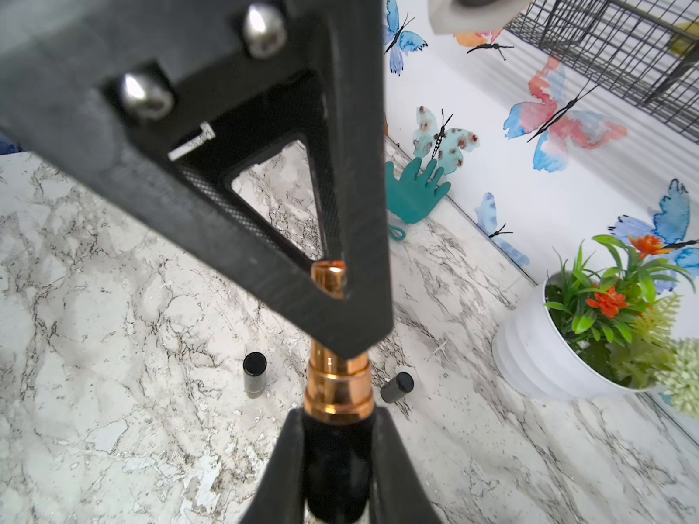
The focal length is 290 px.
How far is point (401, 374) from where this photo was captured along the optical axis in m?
0.310

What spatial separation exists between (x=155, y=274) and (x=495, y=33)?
59.5cm

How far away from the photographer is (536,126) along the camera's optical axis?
0.475 meters

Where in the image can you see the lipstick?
[338,390]

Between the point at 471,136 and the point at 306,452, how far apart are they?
591 mm

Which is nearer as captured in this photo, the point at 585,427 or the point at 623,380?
the point at 623,380

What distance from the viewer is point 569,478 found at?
35.0cm

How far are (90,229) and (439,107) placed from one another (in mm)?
599

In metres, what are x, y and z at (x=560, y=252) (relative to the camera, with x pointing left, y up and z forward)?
(-0.344, 0.015, 0.508)

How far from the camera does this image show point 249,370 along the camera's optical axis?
23.9cm

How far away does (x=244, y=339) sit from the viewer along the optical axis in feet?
1.071

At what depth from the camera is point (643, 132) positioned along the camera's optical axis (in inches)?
15.56

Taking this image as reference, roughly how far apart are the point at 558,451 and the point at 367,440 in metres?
0.408

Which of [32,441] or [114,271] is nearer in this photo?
[32,441]

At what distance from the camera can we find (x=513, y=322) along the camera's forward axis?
1.212ft

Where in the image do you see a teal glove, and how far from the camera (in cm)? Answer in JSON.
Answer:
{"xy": [414, 191], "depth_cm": 54.9}

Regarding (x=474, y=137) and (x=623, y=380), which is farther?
(x=474, y=137)

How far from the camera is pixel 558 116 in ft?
1.479

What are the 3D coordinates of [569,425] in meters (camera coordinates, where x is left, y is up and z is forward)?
(-0.273, -0.191, 0.388)
